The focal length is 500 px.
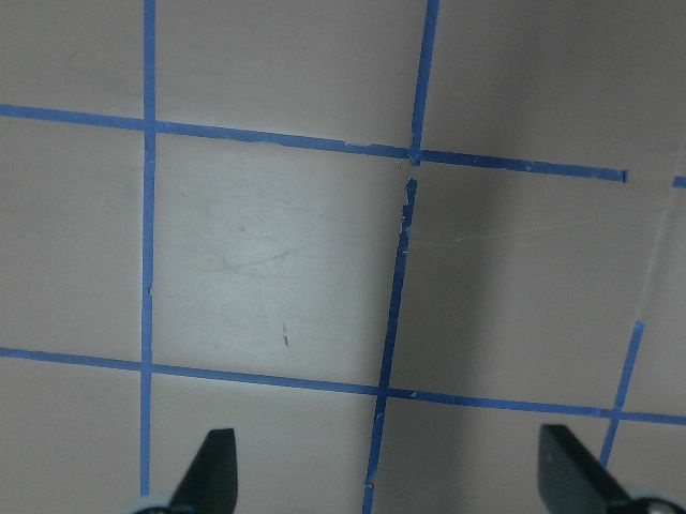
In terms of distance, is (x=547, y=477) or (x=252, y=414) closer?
(x=547, y=477)

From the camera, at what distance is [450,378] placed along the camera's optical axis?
1.649 ft

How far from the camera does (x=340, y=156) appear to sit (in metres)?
0.451

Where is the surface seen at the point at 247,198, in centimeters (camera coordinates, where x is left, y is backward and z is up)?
(9.2, -46.2, 5.6)

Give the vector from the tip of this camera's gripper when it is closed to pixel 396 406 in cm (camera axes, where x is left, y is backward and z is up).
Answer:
(-3.9, -35.1, -9.4)

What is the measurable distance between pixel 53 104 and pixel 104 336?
22.4 centimetres

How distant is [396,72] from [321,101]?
0.070 m

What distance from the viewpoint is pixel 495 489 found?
0.534 metres

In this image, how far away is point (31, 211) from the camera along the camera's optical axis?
1.532 feet

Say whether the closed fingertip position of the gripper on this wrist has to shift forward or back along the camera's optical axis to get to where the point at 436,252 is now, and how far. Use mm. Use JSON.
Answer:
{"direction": "forward", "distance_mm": 311}

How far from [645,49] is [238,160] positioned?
36.7cm

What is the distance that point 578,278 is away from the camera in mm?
475

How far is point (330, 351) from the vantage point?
498 mm

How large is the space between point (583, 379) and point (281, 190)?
354 mm

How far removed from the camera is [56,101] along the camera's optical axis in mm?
442

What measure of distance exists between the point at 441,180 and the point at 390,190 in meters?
0.047

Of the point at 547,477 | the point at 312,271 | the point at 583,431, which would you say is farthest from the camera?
the point at 583,431

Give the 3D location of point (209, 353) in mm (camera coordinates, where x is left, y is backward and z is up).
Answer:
(137, -500, -96)

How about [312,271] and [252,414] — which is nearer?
[312,271]

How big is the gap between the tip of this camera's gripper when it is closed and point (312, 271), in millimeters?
324

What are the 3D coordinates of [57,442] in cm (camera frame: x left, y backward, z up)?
(30.7, -52.7, -19.6)

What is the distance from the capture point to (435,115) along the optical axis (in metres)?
0.441

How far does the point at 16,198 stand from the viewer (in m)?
0.464

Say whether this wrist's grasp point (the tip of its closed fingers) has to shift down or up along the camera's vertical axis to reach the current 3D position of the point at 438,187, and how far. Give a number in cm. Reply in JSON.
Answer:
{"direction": "up", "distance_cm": 12.3}

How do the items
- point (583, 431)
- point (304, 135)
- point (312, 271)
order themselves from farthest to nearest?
point (583, 431), point (312, 271), point (304, 135)

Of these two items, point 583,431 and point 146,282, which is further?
point 583,431

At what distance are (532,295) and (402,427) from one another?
189 millimetres
